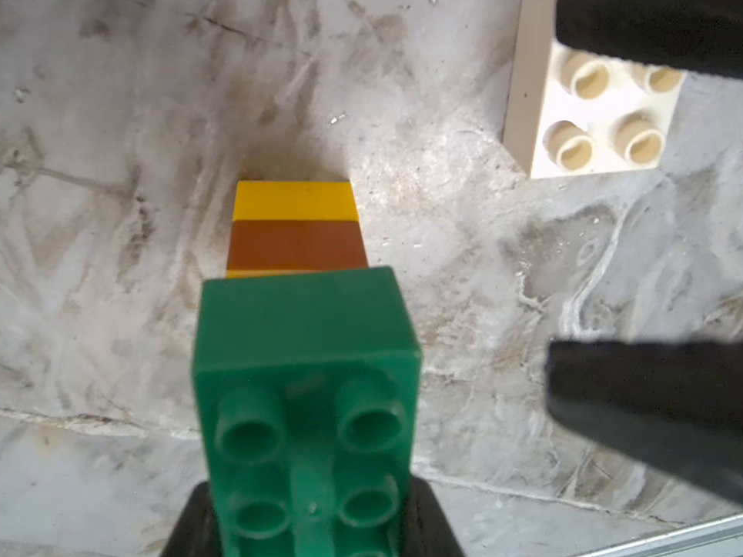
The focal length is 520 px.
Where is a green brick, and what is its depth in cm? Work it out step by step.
Position in the image: (303, 345)
Edges: (207, 462), (410, 447)
Apparent size = sqrt((410 - 207)^2 + (462 - 447)^2) = 204 px
Actual size ≈ 2.9 cm
Distance = focal length * actual size / apparent size = 520 * 2.9 / 204 = 7.4 cm
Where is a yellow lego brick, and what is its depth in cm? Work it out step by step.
Position in the image: (268, 201)
Edges: (236, 200), (354, 201)
Apparent size = sqrt((354 - 236)^2 + (201 - 200)^2) = 118 px
Actual size ≈ 3.1 cm
Distance = focal length * actual size / apparent size = 520 * 3.1 / 118 = 13.7 cm
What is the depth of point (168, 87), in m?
0.131
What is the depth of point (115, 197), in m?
0.145
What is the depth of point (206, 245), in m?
0.155
